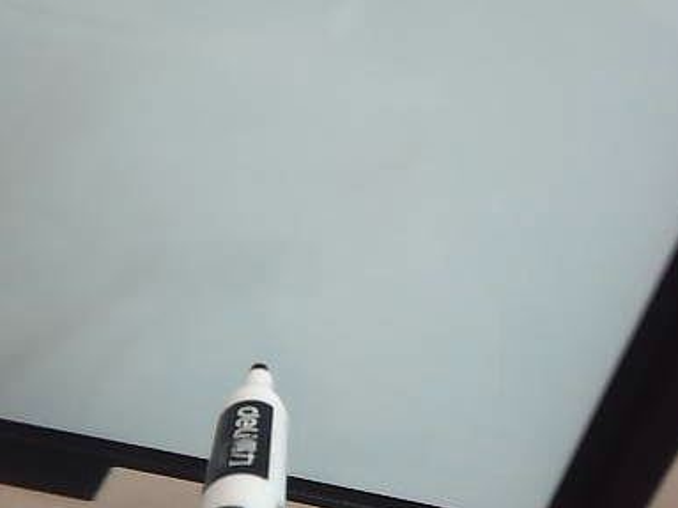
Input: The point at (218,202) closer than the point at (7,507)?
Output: Yep
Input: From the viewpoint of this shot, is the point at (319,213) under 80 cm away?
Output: Yep
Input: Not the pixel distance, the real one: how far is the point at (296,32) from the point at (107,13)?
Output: Around 6.9 cm
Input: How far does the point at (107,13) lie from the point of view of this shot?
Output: Around 28.5 cm
